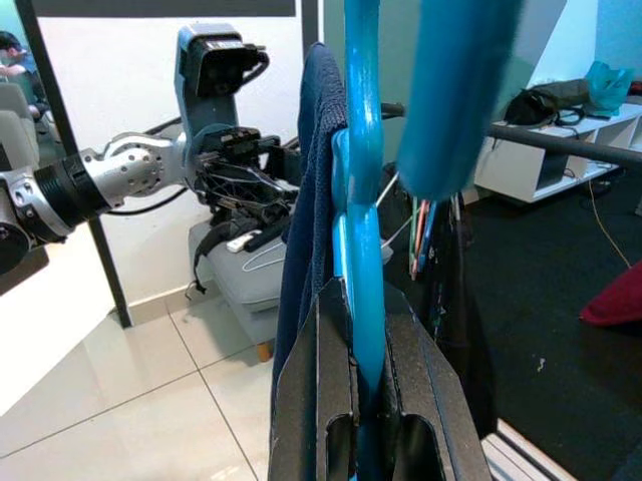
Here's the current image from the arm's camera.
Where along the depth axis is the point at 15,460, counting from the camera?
~99.8 cm
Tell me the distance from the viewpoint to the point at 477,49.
~6.7 cm
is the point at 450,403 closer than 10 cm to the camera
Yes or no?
yes
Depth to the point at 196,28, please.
~27.2 cm
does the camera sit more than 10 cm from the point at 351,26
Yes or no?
no
